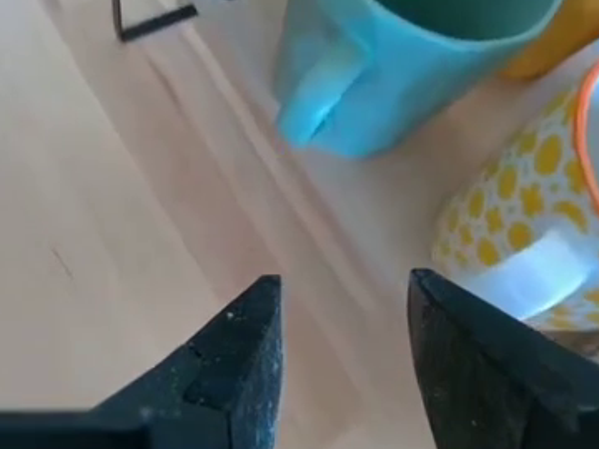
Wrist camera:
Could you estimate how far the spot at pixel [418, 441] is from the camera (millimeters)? 366 mm.
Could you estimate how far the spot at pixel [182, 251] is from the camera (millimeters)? 366 mm.
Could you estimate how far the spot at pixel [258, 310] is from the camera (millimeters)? 89 mm.
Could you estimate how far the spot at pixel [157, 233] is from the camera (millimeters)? 366 mm.
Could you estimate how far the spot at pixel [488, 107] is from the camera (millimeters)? 474 mm.
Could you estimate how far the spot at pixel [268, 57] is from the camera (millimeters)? 435 mm.
